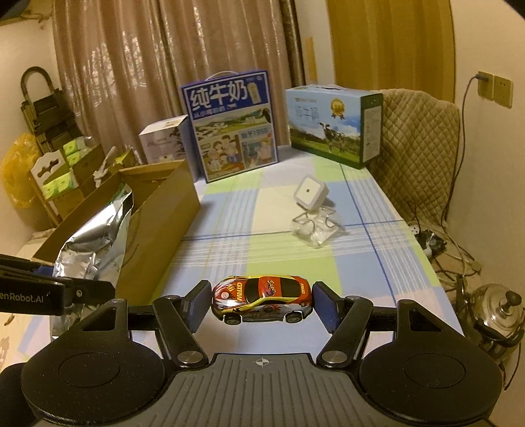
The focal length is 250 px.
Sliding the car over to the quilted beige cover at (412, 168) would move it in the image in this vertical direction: up.
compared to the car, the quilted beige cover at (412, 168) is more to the right in this shot.
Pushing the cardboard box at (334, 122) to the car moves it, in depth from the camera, closer
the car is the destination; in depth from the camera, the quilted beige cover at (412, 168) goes closer
